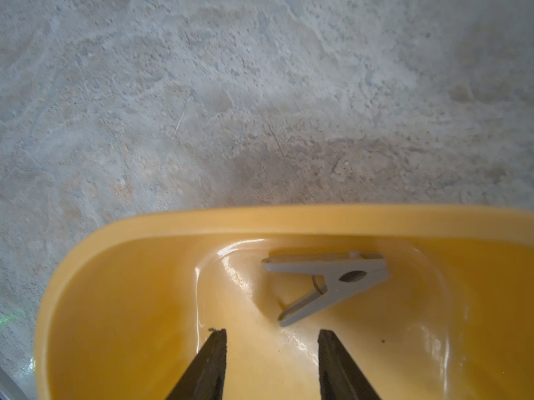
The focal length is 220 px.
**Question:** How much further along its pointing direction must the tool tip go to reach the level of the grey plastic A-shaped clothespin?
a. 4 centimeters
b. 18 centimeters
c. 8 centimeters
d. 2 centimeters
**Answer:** d

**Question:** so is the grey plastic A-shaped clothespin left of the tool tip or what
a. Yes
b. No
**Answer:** b

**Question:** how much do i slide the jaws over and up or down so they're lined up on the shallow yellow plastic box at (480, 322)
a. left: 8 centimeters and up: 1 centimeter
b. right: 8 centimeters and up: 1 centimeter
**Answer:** b

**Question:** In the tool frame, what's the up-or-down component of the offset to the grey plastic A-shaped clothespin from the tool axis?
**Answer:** Up: 2 centimeters.

